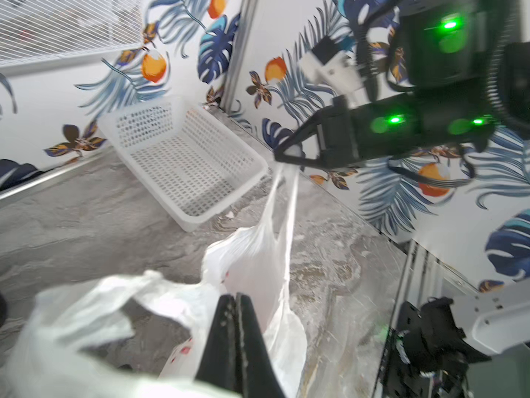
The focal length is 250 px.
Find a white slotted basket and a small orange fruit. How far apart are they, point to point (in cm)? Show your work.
White slotted basket: pixel (194, 165), depth ≈ 68.4 cm
Small orange fruit: pixel (152, 63), depth ≈ 61.2 cm
Gap across the image ≈ 25.0 cm
Depth gap = 68.4 - 61.2 = 7.2 cm
Total distance = √(gap across the image² + depth gap²) = √(25.0² + 7.2²) = 26.0 cm
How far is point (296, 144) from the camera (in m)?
0.318
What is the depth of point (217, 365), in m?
0.063
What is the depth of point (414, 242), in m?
0.717
